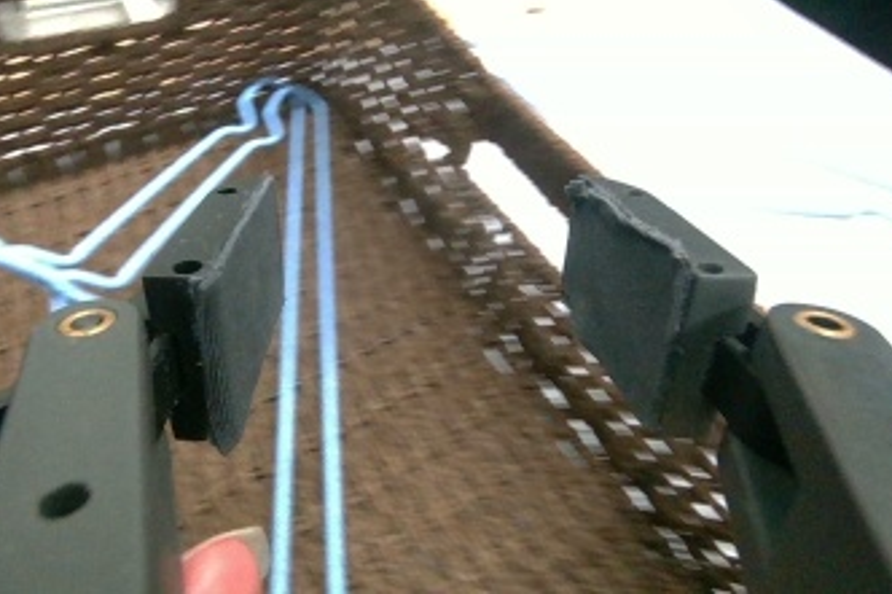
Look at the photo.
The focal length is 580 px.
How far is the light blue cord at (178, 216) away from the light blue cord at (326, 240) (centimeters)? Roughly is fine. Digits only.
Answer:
8
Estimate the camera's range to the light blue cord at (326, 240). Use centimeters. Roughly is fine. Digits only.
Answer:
31
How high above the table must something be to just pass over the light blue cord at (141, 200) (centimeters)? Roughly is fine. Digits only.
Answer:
3
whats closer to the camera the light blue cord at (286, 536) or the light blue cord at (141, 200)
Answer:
light blue cord at (286, 536)
